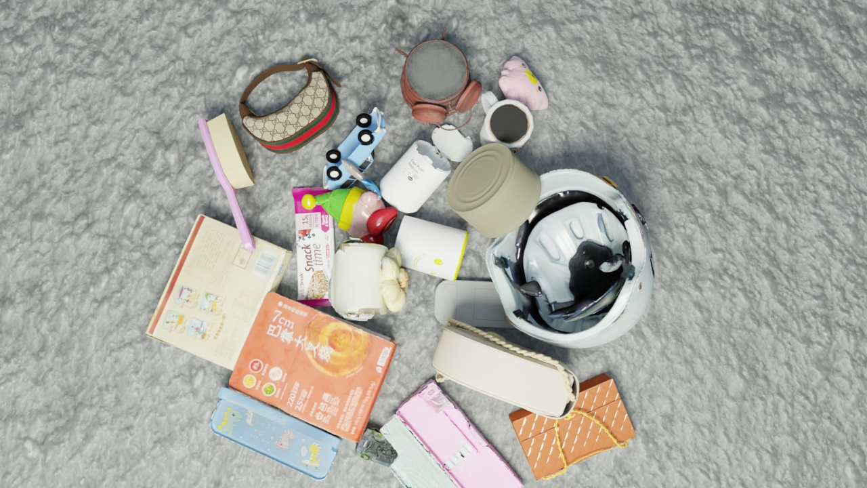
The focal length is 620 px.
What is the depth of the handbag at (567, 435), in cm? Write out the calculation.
Edges: (522, 449), (624, 404)
True size ~ 17.7 cm
Size in pixels = sqrt((624 - 522)**2 + (449 - 404)**2) = 111 px
Distance = focal length * true size / size in pixels = 620 * 17.7 / 111 = 98.9 cm
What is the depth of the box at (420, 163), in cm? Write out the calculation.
Edges: (457, 129), (389, 204)
True size ~ 16.4 cm
Size in pixels = sqrt((457 - 389)**2 + (204 - 129)**2) = 101 px
Distance = focal length * true size / size in pixels = 620 * 16.4 / 101 = 100.7 cm
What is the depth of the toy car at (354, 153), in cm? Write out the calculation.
Edges: (384, 115), (323, 187)
True size ~ 14.8 cm
Size in pixels = sqrt((384 - 323)**2 + (187 - 115)**2) = 94 px
Distance = focal length * true size / size in pixels = 620 * 14.8 / 94 = 97.6 cm
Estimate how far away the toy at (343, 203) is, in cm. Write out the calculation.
Edges: (303, 195), (383, 243)
True size ~ 14.6 cm
Size in pixels = sqrt((383 - 303)**2 + (243 - 195)**2) = 93 px
Distance = focal length * true size / size in pixels = 620 * 14.6 / 93 = 97.3 cm
